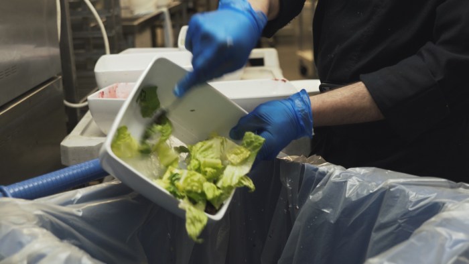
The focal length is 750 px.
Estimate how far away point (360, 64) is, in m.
1.371
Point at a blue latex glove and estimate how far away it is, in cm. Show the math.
Location: (277, 123)
Edge pixels: (233, 139), (310, 109)
Apparent span = sqrt((310 - 233)^2 + (139 - 109)^2) = 83 px
True span ≈ 13.4 cm
Depth = focal length * true span / apparent span = 750 * 13.4 / 83 = 121.1 cm
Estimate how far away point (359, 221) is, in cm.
116.1
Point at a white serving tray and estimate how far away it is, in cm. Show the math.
Location: (185, 127)
Edge pixels: (131, 187), (201, 84)
Apparent span = sqrt((201 - 131)^2 + (187 - 84)^2) = 125 px
True span ≈ 19.0 cm
Depth = focal length * true span / apparent span = 750 * 19.0 / 125 = 114.0 cm
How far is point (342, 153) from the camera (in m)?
1.459
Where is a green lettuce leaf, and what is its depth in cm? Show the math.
Location: (193, 220)
Edge pixels: (187, 200), (200, 242)
Apparent span = sqrt((200 - 187)^2 + (242 - 200)^2) = 44 px
True span ≈ 5.8 cm
Depth = focal length * true span / apparent span = 750 * 5.8 / 44 = 98.9 cm
